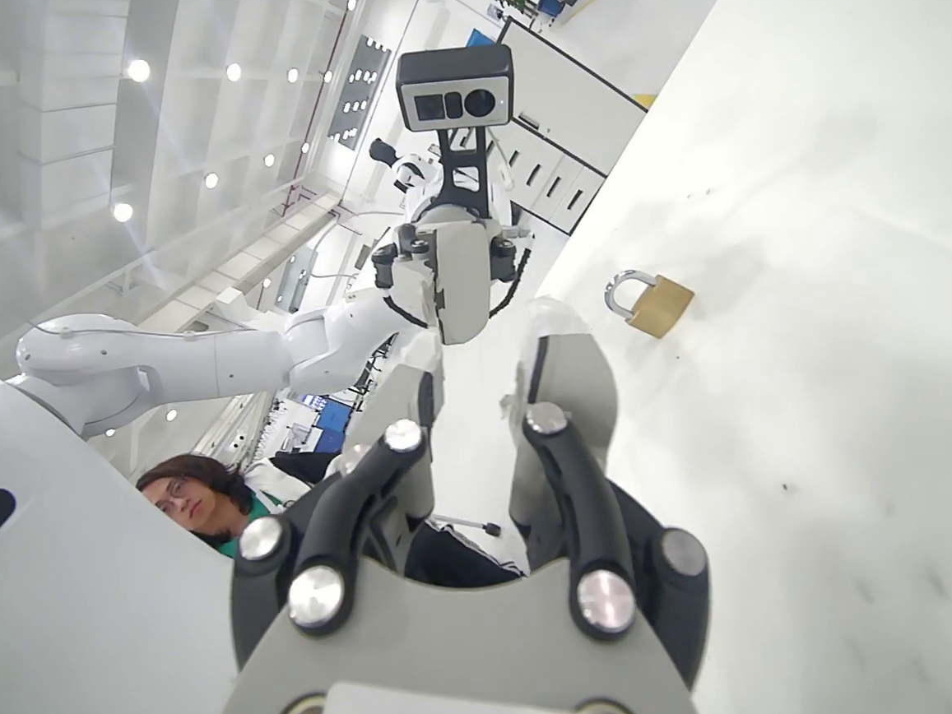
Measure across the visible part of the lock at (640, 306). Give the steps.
True size ≈ 4.5 cm
Edge pixels: (631, 326), (658, 274)
Size in the image = √((658 - 631)² + (326 - 274)²) = 59 px
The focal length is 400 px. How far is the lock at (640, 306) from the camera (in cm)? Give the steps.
Distance from the camera = focal length × true size / size in the image = 400 × 4.5 / 59 = 30.5 cm
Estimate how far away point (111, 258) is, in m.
3.747
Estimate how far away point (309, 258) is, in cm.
606.6
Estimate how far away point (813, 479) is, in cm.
17.6
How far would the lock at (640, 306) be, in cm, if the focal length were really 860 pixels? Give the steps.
Distance from the camera = focal length × true size / size in the image = 860 × 4.5 / 59 = 65.6 cm
